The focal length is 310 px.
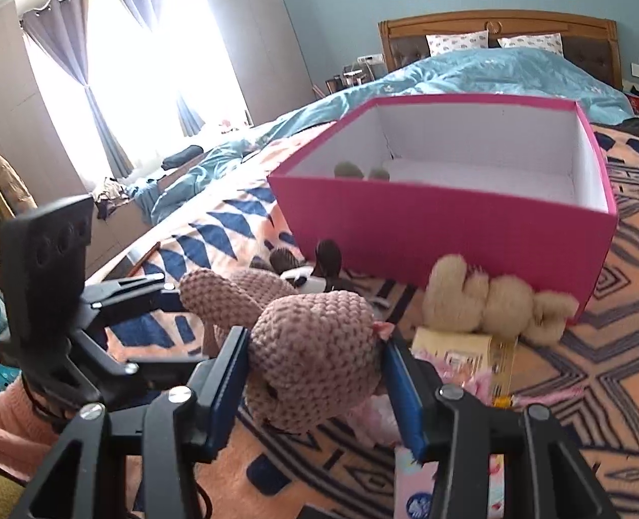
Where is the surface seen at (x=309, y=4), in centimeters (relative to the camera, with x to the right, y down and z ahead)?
(-7.6, -230.5, 211.1)

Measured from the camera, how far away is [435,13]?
1552mm

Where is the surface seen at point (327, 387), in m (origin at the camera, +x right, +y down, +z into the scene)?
(0.003, 0.045, 0.102)

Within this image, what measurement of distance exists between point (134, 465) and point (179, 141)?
2.63 metres

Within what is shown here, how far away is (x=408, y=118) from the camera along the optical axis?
39.7cm

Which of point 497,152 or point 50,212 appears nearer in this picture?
point 50,212

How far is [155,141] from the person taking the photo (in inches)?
85.48

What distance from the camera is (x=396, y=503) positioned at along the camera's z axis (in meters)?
0.12

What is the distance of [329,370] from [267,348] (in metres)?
0.02

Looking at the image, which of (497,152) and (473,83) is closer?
(497,152)

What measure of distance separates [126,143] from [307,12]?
197.0 centimetres

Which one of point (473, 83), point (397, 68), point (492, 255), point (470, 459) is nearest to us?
point (470, 459)

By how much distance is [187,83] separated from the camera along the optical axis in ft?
6.99

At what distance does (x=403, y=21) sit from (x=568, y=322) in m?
2.42

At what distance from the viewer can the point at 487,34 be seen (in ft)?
4.48

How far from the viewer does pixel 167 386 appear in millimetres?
140

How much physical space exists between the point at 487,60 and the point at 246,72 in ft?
6.26

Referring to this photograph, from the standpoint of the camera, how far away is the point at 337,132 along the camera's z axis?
0.36 metres

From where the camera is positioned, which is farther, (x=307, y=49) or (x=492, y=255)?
(x=307, y=49)

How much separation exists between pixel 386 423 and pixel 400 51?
247.8cm

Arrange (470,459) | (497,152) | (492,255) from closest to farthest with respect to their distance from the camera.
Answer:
1. (470,459)
2. (492,255)
3. (497,152)

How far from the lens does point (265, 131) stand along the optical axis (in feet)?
4.15

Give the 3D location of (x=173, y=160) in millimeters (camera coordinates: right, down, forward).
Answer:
(-1130, -766, 2135)
